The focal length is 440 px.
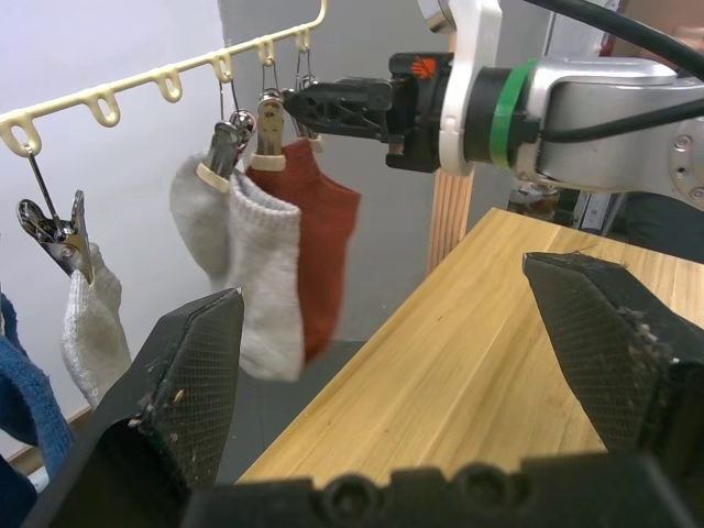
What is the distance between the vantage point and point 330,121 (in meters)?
0.23

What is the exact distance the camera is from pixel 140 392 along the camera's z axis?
0.07 meters

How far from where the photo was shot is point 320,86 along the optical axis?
9.06 inches

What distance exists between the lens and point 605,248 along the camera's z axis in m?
0.51

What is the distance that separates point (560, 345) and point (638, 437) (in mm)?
26

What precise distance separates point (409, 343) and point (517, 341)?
0.10 m

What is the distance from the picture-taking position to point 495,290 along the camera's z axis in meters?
0.46

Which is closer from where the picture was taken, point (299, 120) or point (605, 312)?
point (605, 312)

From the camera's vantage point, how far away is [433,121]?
21.6cm

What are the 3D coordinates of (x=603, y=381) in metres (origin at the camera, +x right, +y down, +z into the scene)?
(0.043, 0.020, 0.074)

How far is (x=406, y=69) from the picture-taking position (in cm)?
21.4

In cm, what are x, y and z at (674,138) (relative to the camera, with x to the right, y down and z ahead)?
(13.1, -5.2, 17.5)

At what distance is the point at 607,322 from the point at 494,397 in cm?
30.5

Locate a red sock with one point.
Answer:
(325,248)

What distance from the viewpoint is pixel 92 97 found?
18.8 centimetres

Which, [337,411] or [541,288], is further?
[337,411]

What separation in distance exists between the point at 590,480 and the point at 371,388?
31.7cm

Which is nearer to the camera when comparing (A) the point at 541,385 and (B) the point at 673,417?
(B) the point at 673,417
